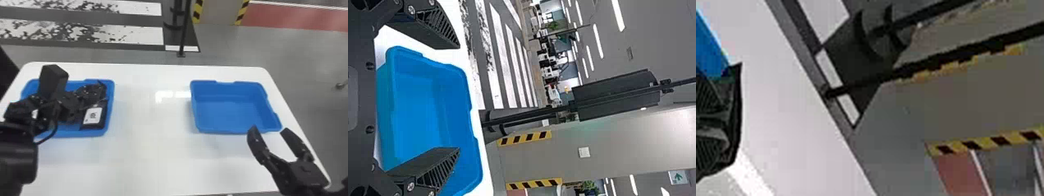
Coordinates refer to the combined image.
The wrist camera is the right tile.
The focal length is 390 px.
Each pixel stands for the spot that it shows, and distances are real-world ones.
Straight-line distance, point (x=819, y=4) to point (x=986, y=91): 113 cm.
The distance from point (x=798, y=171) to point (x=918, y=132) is 233 cm.
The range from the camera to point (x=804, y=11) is 189 cm.
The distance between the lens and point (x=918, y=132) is 273 cm.
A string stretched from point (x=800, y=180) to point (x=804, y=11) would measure 155 cm.
